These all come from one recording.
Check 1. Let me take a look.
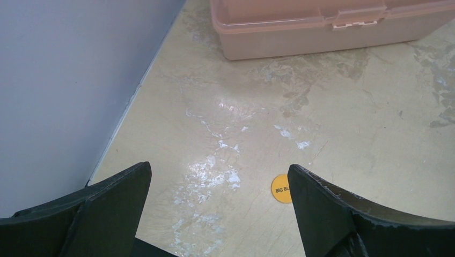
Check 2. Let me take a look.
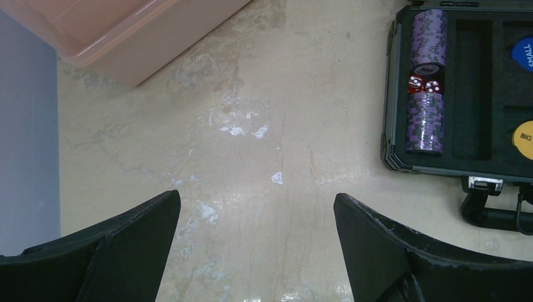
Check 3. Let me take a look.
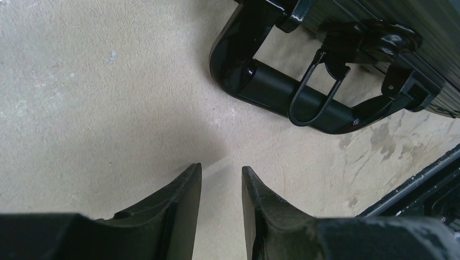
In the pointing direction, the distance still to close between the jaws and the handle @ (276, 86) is 3.3 cm.
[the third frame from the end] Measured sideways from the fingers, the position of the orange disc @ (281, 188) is 9.4 cm to the right.
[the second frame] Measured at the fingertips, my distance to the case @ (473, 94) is 32.9 cm.
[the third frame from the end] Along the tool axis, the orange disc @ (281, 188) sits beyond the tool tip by 10.6 cm.
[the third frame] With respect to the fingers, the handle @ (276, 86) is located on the right.
